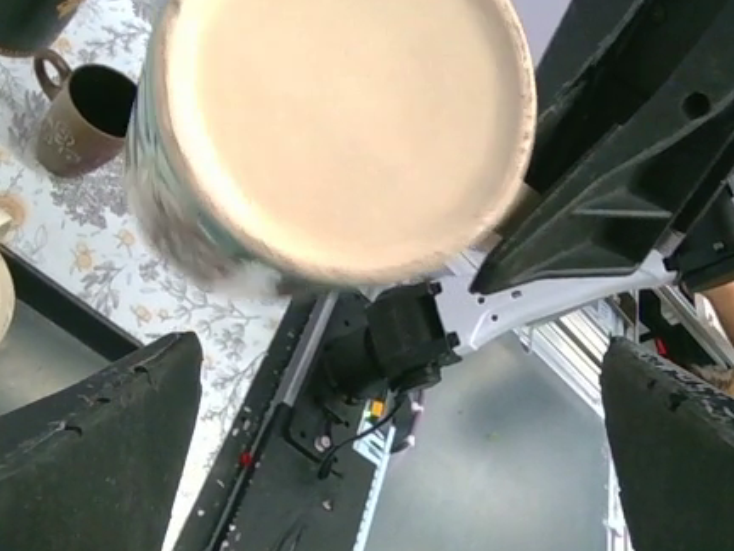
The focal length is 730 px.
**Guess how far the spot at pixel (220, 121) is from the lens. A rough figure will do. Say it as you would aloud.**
thirteen centimetres

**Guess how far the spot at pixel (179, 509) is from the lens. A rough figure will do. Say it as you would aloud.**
fifty-six centimetres

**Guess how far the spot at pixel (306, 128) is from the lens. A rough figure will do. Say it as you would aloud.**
thirteen centimetres

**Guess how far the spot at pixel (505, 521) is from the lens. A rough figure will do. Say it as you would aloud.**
eighty-one centimetres

